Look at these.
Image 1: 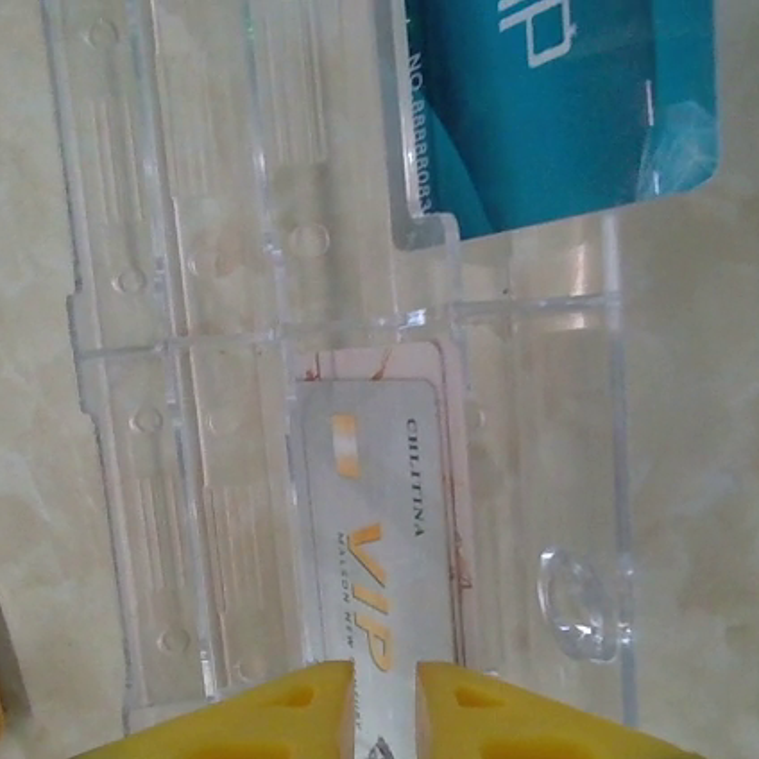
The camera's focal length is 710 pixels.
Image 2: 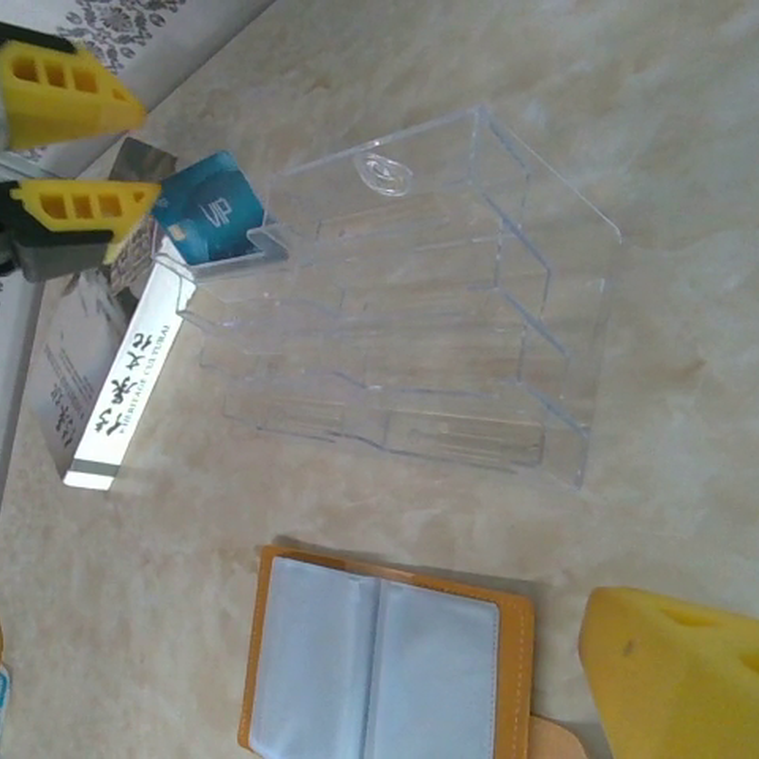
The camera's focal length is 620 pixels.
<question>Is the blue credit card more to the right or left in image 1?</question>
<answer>right</answer>
